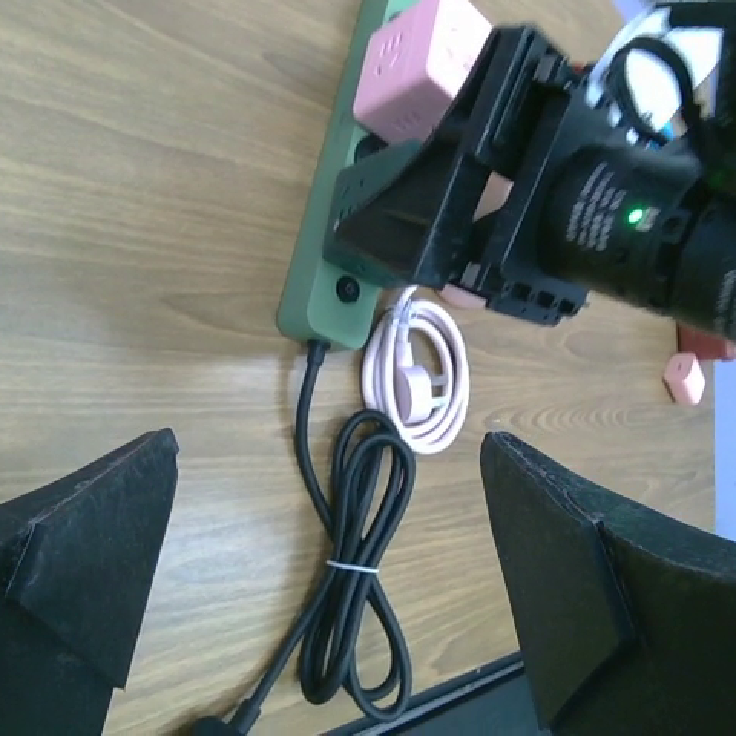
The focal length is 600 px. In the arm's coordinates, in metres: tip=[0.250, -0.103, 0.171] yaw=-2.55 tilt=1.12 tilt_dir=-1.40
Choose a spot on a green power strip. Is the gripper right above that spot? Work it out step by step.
Green power strip: at (325, 305)
Going straight down, the gripper lands at: (109, 434)
Gap right in the image ≈ 0.104 m
Gap up in the image ≈ 0.069 m
Image right, in the arm's axes = (cos(yaw), sin(yaw)) = (cos(-2.55), sin(-2.55)) = (-0.830, -0.558)
Image up, in the arm's axes = (-sin(yaw), cos(yaw)) = (0.558, -0.830)
Move = gap right × image right + gap up × image up = 0.104 × (-0.830, -0.558) + 0.069 × (0.558, -0.830) = (-0.048, -0.115) m
New position = tip + move = (0.250, -0.103) + (-0.048, -0.115) = (0.202, -0.218) m
Length of the move = √((-0.048)² + (-0.115)²) = 0.125 m
Lined up (within 0.02 m)? 0.125 ≥ 0.02, so no
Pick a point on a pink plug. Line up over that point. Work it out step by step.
Pink plug: at (420, 54)
Going straight down, the gripper lands at: (109, 434)
Gap right in the image ≈ 0.120 m
Gap up in the image ≈ 0.190 m
Image right, in the arm's axes = (cos(yaw), sin(yaw)) = (cos(-2.55), sin(-2.55)) = (-0.830, -0.558)
Image up, in the arm's axes = (-sin(yaw), cos(yaw)) = (0.558, -0.830)
Move = gap right × image right + gap up × image up = 0.120 × (-0.830, -0.558) + 0.190 × (0.558, -0.830) = (0.006, -0.225) m
New position = tip + move = (0.250, -0.103) + (0.006, -0.225) = (0.256, -0.328) m
Length of the move = √(0.006² + (-0.225)²) = 0.225 m
Lined up to begin with (within 0.02 m)? 0.225 ≥ 0.02, so no
